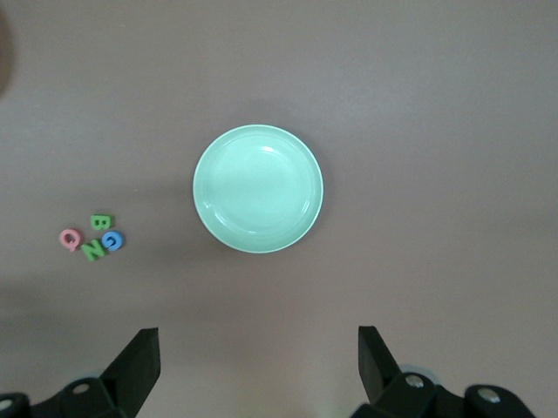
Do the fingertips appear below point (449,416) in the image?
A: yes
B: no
B
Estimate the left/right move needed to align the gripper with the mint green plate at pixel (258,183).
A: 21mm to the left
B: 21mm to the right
A
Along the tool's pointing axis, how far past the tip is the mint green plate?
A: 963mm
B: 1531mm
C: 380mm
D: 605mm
C
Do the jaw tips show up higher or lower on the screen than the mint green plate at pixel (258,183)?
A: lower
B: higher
A
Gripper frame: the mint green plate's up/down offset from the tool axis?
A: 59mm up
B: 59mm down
A
